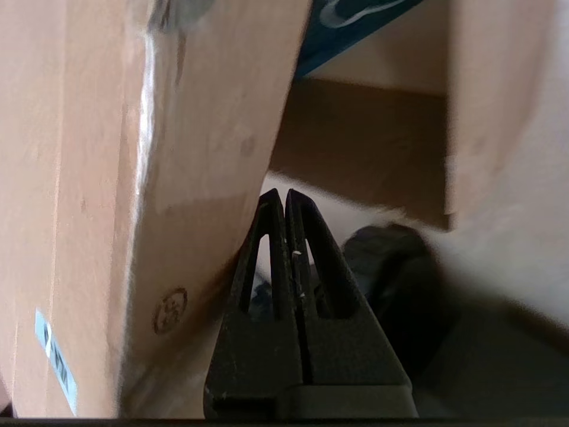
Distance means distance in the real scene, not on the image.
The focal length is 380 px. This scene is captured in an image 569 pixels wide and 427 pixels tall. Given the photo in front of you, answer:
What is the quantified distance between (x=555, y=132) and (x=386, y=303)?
212mm

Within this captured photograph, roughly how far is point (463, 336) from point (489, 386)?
0.054m

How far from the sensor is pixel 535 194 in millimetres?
323

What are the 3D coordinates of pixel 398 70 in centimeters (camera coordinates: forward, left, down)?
(31.0, -8.8, -11.2)

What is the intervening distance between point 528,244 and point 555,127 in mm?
131

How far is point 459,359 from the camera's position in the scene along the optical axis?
0.373m

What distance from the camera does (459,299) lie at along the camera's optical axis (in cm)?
50.1

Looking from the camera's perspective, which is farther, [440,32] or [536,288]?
[536,288]

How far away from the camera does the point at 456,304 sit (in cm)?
51.0

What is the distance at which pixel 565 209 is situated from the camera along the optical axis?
316 mm

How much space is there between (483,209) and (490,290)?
119 mm

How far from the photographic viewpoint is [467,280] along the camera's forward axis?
1.516ft

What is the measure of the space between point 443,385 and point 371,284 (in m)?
0.107

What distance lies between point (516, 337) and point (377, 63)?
0.956 ft

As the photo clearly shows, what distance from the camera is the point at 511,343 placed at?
15.12 inches

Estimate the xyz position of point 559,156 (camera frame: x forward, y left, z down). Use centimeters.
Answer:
(28.8, -19.3, -4.0)

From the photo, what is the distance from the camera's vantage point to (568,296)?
38.0 centimetres

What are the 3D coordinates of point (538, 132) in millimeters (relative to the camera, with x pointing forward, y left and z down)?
(285, -177, -57)

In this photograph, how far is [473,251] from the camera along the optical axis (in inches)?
16.49
